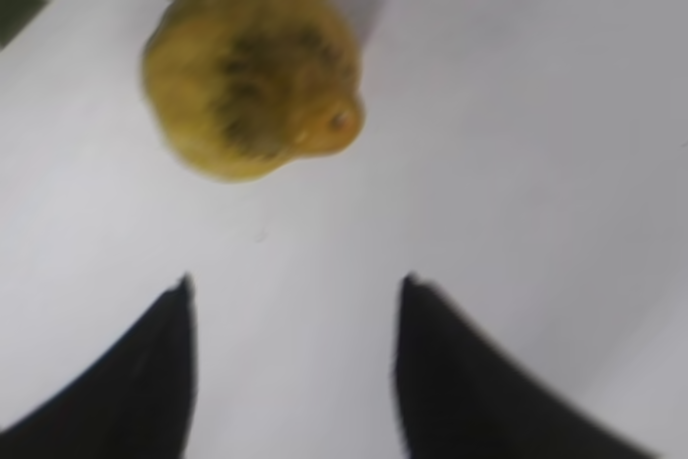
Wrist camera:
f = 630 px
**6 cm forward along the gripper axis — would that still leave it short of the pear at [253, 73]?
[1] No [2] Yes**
2

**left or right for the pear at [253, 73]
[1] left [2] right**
1

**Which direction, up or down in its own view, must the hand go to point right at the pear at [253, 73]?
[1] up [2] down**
1

